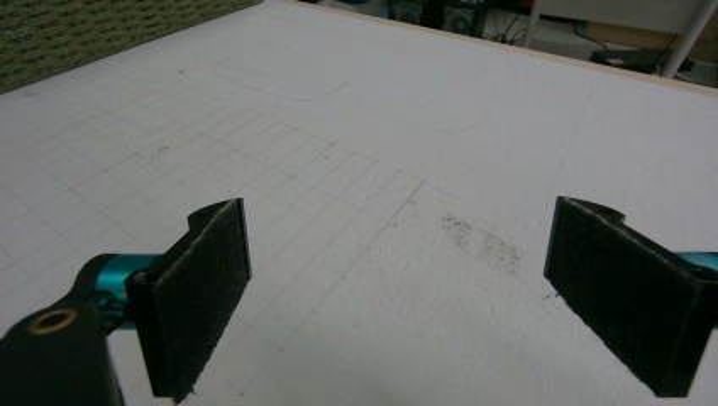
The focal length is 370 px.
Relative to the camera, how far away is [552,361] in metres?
0.16

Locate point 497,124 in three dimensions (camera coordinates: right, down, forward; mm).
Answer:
(114, -65, 303)

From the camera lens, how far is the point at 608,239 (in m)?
0.08

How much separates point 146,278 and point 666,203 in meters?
0.29

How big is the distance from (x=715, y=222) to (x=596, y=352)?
0.445 feet

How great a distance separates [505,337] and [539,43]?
242.9cm

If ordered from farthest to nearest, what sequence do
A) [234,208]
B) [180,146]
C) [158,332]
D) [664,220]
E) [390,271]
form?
[180,146] > [664,220] > [390,271] > [234,208] > [158,332]

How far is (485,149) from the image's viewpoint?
27.7cm

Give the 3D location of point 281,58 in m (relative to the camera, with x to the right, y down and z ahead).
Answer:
(-0.085, -0.160, 0.407)

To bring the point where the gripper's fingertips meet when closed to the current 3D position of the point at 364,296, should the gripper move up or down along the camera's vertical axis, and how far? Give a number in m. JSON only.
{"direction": "down", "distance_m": 0.041}

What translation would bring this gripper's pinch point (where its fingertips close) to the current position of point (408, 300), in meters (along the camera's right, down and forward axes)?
(0.016, 0.043, 0.072)

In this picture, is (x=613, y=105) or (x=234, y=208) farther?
(x=613, y=105)

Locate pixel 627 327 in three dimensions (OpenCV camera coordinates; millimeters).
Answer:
(53, 25, 72)

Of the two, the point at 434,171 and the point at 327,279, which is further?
the point at 434,171

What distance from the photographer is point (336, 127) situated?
0.30 metres

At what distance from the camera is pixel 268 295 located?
0.19 m

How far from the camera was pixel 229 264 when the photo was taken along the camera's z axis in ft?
0.29

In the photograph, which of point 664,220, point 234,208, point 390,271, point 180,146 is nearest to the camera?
point 234,208

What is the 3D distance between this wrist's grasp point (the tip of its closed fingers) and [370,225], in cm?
11.0

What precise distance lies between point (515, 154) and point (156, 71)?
14.26 inches

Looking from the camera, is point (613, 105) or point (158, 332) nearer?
point (158, 332)

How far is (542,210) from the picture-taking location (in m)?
0.23

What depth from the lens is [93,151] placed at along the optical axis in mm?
280

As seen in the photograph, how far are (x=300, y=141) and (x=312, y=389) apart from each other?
0.19 meters

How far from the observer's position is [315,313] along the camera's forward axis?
0.590ft

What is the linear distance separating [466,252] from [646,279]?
140 mm

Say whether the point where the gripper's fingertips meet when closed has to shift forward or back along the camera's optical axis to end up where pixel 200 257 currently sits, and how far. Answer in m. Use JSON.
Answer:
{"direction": "back", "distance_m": 0.036}
